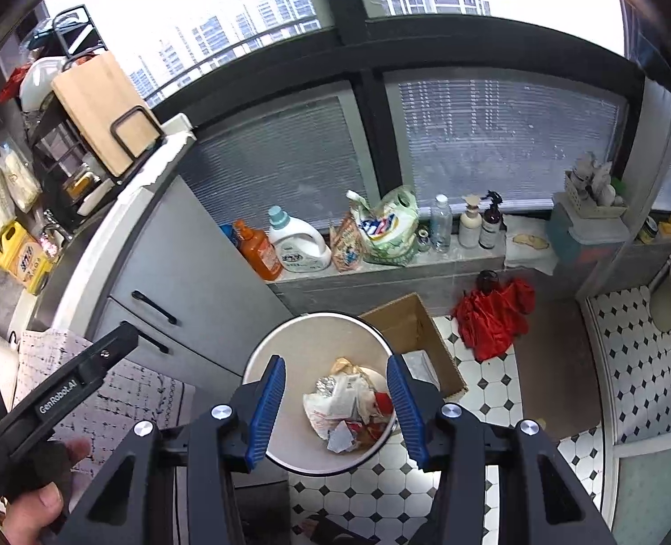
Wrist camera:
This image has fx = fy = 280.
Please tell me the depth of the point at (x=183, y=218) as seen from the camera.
55.3 cm or so.

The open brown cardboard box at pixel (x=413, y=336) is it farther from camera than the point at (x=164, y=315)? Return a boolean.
True

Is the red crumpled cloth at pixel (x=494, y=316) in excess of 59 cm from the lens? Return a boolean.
True

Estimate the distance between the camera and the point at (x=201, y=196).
Close to 79.1 cm.

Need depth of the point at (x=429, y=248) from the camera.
About 81.6 cm from the camera.

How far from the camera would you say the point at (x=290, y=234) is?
It's about 77.3 cm away.

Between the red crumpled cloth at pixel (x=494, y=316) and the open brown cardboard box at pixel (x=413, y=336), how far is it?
Roughly 29.9 cm.

